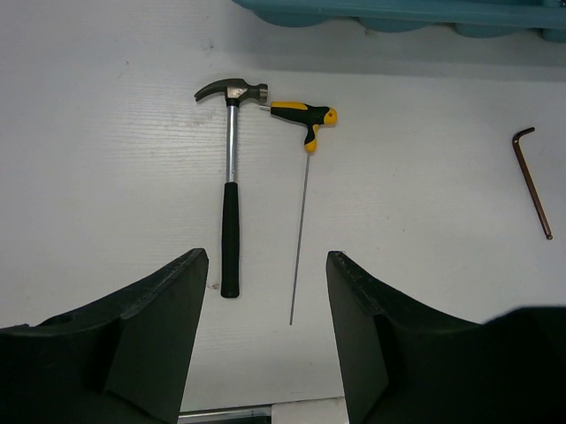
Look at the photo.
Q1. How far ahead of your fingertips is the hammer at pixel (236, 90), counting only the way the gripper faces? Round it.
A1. Approximately 27 centimetres

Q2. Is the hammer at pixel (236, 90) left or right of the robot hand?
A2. Left

